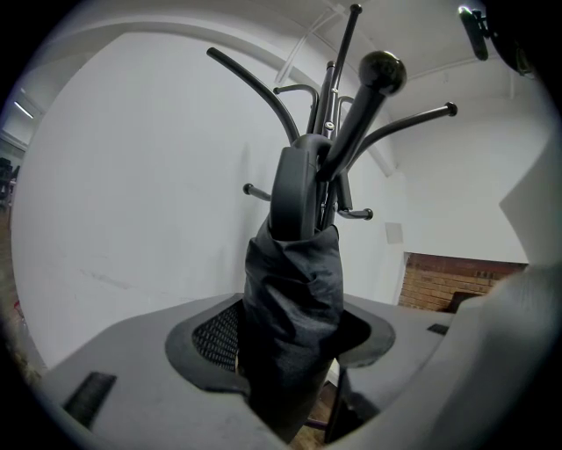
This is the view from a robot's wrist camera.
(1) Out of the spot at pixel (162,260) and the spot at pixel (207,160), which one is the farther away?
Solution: spot at pixel (207,160)
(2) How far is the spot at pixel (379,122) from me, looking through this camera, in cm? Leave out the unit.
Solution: 98.4
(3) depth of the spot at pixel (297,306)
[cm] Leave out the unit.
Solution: 7.4
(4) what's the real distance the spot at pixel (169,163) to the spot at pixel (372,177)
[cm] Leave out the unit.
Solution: 124.2
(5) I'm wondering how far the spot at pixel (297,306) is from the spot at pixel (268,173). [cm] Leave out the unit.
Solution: 45.4
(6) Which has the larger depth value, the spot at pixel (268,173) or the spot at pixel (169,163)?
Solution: spot at pixel (268,173)
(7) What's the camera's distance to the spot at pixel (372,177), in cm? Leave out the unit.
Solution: 91.3
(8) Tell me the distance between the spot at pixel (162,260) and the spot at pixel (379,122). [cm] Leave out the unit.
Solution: 192.3
